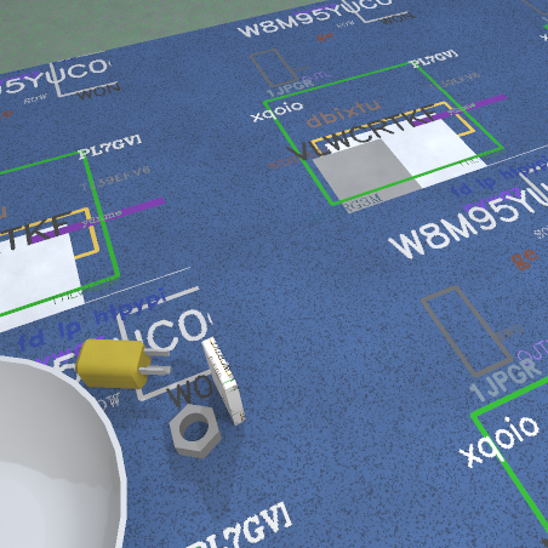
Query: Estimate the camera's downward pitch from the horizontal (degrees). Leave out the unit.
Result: 54
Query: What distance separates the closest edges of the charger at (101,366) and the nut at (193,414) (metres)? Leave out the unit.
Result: 0.024
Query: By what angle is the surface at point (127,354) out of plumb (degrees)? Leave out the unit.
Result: 89
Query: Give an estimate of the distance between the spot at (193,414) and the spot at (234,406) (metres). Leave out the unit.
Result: 0.030
